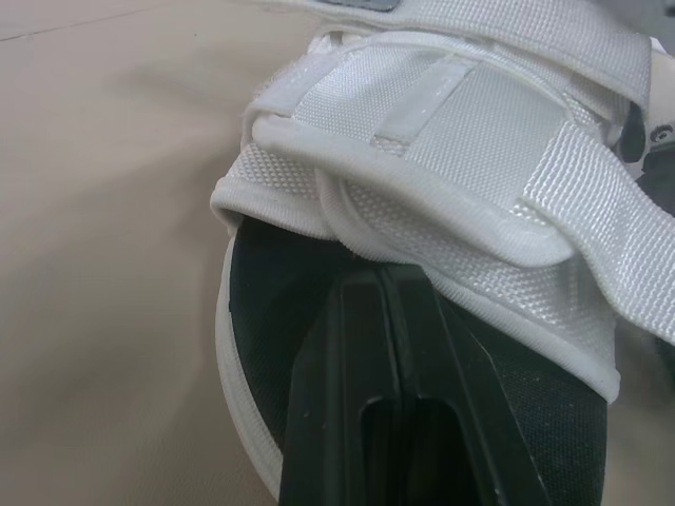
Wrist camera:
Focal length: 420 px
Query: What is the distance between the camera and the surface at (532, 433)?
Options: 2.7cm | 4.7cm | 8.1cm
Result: 8.1cm
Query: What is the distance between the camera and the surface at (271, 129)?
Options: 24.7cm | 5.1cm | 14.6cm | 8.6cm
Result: 8.6cm
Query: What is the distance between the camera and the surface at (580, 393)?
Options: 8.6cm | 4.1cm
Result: 8.6cm
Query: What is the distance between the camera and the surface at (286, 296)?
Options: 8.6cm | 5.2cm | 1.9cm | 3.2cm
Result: 8.6cm
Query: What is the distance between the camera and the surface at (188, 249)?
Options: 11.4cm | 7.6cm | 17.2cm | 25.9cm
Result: 11.4cm
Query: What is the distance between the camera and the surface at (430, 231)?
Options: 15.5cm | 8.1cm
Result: 8.1cm
